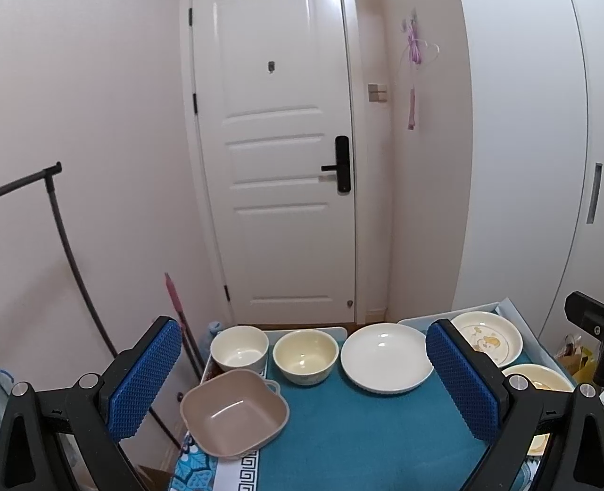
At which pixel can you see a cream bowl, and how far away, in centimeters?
(305, 355), 50.8 centimeters
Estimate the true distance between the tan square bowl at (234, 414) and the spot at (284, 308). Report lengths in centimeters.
Approximately 115.0 centimeters
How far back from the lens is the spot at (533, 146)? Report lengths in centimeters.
Approximately 44.9 centimeters
